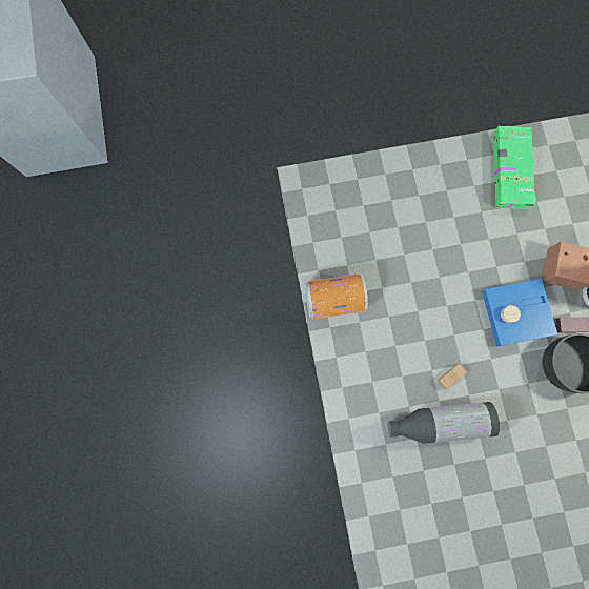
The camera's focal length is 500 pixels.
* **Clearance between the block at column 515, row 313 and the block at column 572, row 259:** 1.0 cm
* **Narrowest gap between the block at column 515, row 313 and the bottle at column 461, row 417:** 11.1 cm
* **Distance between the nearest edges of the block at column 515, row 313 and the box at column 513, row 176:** 15.1 cm
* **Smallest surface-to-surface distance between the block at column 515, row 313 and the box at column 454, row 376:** 8.3 cm
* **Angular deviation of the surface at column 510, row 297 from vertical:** 90 degrees
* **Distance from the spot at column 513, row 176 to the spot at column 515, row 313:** 28.6 cm
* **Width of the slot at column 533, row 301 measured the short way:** 1.5 cm
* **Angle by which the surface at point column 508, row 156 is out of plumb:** 90 degrees
